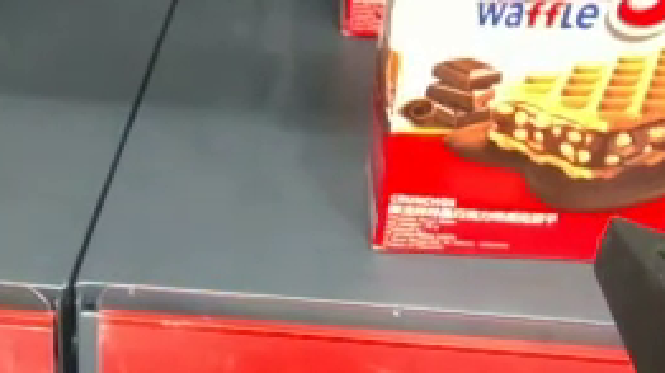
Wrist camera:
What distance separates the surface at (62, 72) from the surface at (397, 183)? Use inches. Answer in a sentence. The actual distance between the surface at (62, 72) and the surface at (397, 183) is close to 7.2 inches.
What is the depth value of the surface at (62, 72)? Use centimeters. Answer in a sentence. The surface at (62, 72) lies at roughly 38.0 centimeters from the camera.
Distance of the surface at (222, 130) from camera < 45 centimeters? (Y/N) Y
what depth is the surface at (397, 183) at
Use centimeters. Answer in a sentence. In this image, the depth of the surface at (397, 183) is roughly 28.2 centimeters.
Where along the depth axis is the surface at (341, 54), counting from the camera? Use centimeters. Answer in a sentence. Along the camera's viewing axis, the surface at (341, 54) is 41.3 centimeters out.
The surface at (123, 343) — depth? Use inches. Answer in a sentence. In this image, the depth of the surface at (123, 343) is roughly 10.3 inches.
